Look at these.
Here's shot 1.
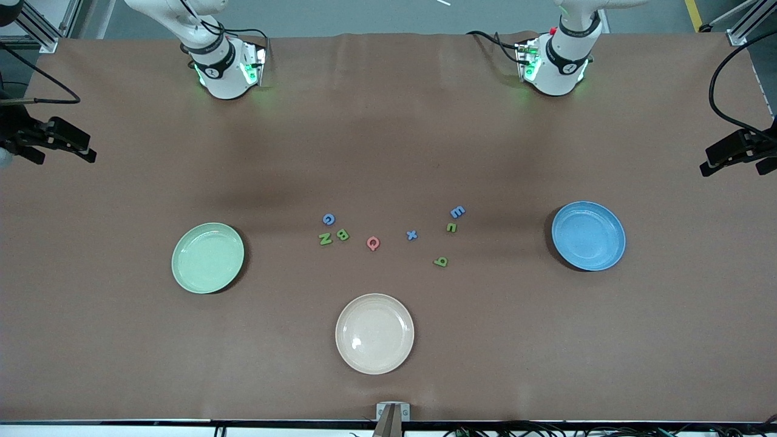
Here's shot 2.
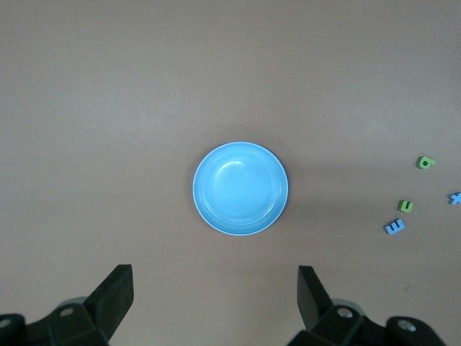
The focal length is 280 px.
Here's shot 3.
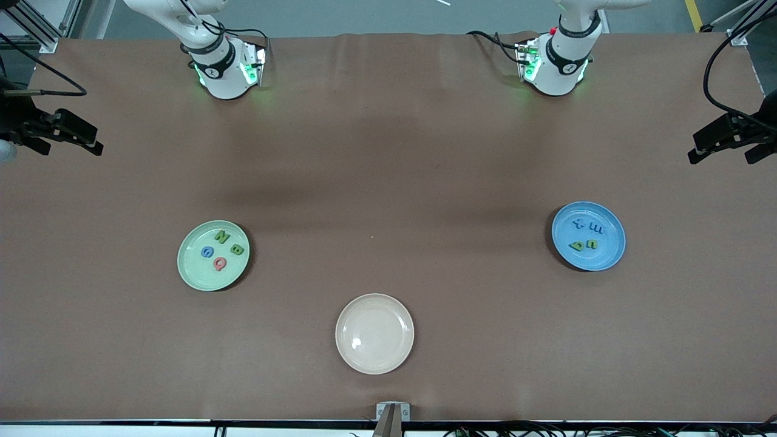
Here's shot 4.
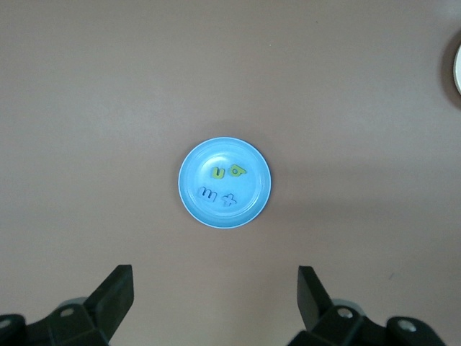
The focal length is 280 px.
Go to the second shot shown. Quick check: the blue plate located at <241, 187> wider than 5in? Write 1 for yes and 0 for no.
1
